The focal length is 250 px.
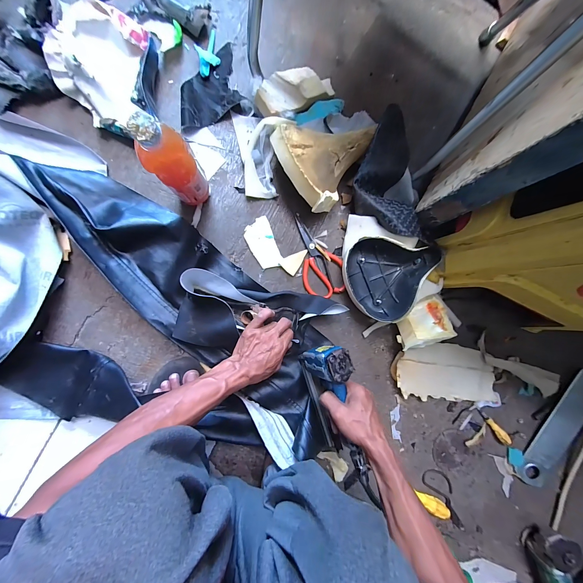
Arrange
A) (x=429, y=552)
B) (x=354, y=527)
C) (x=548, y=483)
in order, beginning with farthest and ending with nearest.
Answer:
(x=548, y=483), (x=429, y=552), (x=354, y=527)

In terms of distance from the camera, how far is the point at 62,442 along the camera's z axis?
19.41 inches

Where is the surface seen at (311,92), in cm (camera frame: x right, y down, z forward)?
(4.1, -40.3, 51.1)

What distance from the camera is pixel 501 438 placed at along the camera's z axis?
23.92 inches

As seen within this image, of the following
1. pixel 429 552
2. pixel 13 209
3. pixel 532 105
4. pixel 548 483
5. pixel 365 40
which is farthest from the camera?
pixel 548 483

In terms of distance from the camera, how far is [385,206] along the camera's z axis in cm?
50.9

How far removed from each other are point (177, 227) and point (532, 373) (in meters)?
0.885

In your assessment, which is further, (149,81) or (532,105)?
(149,81)

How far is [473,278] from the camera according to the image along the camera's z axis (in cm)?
49.8

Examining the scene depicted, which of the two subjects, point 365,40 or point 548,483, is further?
point 548,483

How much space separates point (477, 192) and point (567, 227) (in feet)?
0.391

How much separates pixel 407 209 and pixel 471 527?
0.782 metres

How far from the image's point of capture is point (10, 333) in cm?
44.4

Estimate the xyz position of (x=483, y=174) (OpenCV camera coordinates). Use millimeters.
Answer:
(282, -171, 370)

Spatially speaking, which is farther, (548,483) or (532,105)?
(548,483)

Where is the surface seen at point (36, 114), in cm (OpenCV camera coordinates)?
(-49.7, -34.4, 49.1)

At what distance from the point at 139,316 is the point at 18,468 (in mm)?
351

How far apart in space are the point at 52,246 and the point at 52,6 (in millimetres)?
444

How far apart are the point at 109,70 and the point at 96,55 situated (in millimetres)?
25

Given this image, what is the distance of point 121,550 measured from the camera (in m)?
0.138

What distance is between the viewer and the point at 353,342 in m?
0.580

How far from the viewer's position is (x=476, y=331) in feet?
1.974

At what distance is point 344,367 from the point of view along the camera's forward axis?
39.9cm
